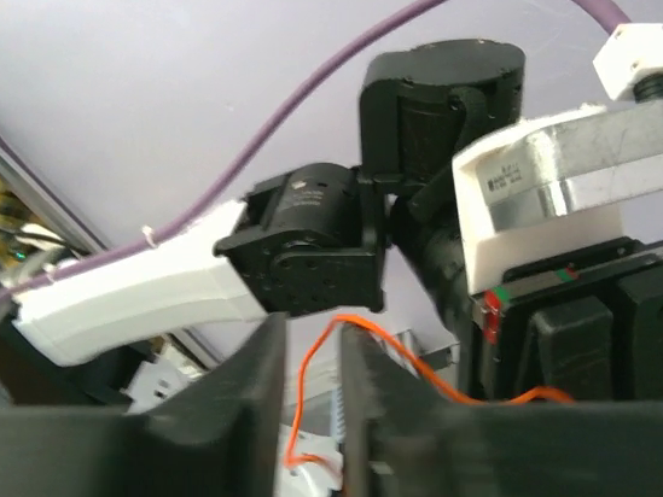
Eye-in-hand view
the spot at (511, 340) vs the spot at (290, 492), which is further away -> The spot at (290, 492)
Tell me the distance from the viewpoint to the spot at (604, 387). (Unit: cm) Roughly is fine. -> Approximately 17 centimetres
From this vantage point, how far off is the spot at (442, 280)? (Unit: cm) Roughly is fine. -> Approximately 24 centimetres
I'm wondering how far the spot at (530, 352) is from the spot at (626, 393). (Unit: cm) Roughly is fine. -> Approximately 4 centimetres
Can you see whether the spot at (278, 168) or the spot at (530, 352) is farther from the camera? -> The spot at (278, 168)
